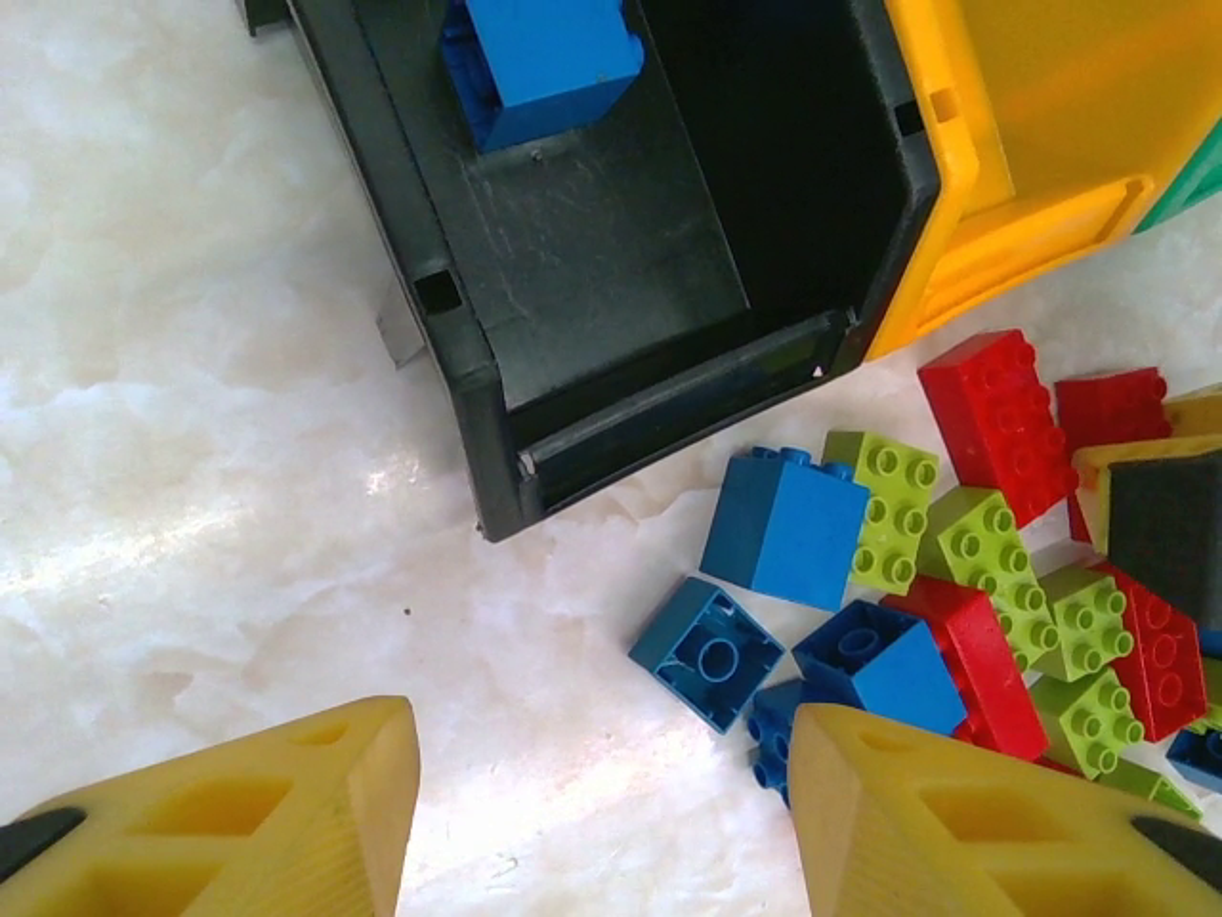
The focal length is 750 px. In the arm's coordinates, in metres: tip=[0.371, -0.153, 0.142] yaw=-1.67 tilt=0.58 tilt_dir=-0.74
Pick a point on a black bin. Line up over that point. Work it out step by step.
Black bin: at (631, 287)
Going straight down, the gripper lands at: (438, 585)
Gap right in the image: about 0.056 m
Gap up in the image: about 0.088 m
Image right, in the arm's axes = (cos(yaw), sin(yaw)) = (cos(-1.67), sin(-1.67)) = (-0.099, -0.995)
Image up, in the arm's axes = (-sin(yaw), cos(yaw)) = (0.995, -0.099)
Move = gap right * image right + gap up * image up = 0.056 * (-0.099, -0.995) + 0.088 * (0.995, -0.099) = (0.082, -0.064) m
Target = tip + move = (0.371, -0.153) + (0.082, -0.064) = (0.453, -0.217) m
Length of the move = sqrt(0.082^2 + (-0.064)^2) = 0.104 m
Lined up already (within 0.02 m)? 0.104 >= 0.02, so no
